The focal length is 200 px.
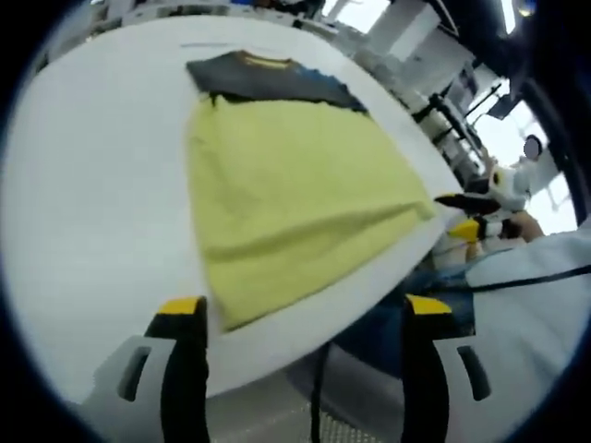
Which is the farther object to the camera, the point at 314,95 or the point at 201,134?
the point at 314,95

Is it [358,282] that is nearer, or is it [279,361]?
[279,361]

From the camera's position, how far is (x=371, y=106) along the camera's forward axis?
1.369ft

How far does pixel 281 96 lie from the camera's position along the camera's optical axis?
251mm

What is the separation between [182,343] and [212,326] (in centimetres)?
5.1

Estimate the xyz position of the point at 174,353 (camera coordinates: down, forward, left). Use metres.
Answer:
(0.059, 0.055, 0.055)

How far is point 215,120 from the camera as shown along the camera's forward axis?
7.12 inches

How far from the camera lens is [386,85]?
2524 millimetres

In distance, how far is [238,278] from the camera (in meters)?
0.13

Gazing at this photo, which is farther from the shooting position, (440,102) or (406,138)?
(440,102)

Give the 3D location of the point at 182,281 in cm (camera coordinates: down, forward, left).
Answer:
(4.5, 11.3, 8.4)

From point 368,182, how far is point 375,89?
519 millimetres

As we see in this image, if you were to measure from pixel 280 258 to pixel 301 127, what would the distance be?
0.572ft

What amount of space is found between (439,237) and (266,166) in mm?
307

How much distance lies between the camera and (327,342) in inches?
5.59

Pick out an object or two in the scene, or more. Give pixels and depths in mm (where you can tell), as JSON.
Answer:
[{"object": "yellow-and-dark-grey cloth garment", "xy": [286, 189], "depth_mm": 183}, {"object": "white round table", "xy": [83, 203]}]

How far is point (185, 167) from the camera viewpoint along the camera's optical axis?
149 millimetres

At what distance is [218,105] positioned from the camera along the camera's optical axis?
18.9 centimetres
